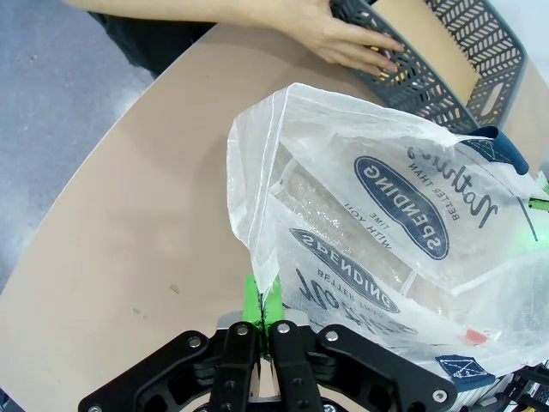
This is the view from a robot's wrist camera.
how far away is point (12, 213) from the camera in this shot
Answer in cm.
108.2 centimeters
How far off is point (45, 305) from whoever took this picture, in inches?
13.0 inches
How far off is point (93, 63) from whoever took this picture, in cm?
112.5 centimeters
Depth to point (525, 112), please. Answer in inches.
18.5 inches
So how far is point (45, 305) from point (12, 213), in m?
1.184 meters
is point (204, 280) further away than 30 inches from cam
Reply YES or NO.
NO
